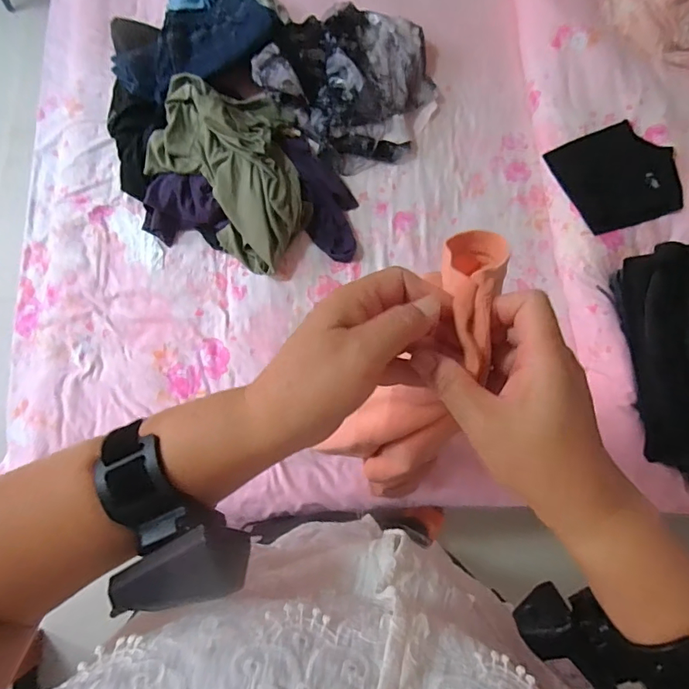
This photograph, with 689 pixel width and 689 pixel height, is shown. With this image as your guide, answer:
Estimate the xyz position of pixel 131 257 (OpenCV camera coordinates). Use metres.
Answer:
(-0.394, -0.161, 0.849)

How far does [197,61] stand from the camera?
896 millimetres

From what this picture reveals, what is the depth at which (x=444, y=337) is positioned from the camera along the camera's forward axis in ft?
0.89

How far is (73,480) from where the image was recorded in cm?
22.9

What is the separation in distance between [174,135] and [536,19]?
2.754 feet

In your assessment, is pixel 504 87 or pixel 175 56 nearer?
pixel 175 56

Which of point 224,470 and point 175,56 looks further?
point 175,56

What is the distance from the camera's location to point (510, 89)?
99.9 centimetres

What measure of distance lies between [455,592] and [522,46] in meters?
1.15

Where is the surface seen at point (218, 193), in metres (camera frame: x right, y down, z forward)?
(-0.223, -0.267, 0.813)

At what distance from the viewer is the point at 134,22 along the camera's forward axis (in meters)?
0.95

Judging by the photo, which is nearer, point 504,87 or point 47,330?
point 47,330

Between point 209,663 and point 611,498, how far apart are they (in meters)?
0.19

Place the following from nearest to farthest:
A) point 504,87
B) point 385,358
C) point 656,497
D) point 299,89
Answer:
point 385,358 < point 656,497 < point 299,89 < point 504,87

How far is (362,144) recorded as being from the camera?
89.7cm

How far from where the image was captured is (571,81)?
92.6cm

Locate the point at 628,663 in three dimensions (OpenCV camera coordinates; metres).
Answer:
(0.144, 0.162, 0.233)

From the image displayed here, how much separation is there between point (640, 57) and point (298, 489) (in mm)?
1121

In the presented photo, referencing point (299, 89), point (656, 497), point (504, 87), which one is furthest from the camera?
point (504, 87)

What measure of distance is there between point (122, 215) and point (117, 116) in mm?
205

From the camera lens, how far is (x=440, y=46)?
40.69 inches

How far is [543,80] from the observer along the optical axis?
0.94 meters

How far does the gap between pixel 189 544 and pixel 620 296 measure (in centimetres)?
84.3
